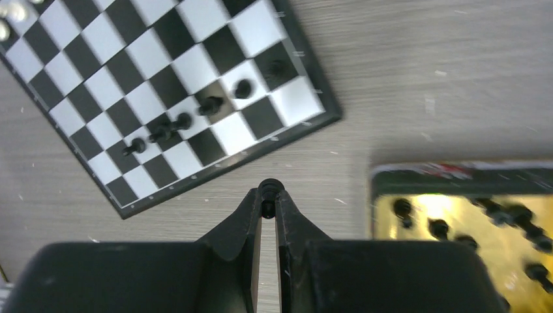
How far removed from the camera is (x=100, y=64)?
258 millimetres

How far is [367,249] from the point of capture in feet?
0.11

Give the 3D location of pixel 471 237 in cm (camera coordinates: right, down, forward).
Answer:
(18.0, 7.0, 25.3)

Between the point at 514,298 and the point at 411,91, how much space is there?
22.6cm

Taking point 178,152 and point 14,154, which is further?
point 14,154

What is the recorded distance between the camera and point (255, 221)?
9.8cm

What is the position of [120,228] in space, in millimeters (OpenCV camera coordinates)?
(-198, 89, 363)

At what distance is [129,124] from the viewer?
0.907 feet

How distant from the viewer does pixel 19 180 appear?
0.37 meters

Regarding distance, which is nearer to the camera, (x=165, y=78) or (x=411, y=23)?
(x=411, y=23)

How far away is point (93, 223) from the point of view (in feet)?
1.22

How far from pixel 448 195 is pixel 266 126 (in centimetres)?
14.7

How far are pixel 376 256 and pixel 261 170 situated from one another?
0.25m

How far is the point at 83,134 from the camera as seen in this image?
0.29 m

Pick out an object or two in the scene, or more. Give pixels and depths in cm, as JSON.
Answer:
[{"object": "bare grey wood-grain counter", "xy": [405, 78], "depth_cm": 21.9}]

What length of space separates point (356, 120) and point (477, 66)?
93 mm

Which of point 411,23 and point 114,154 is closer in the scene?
point 411,23

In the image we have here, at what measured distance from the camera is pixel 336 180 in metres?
0.27
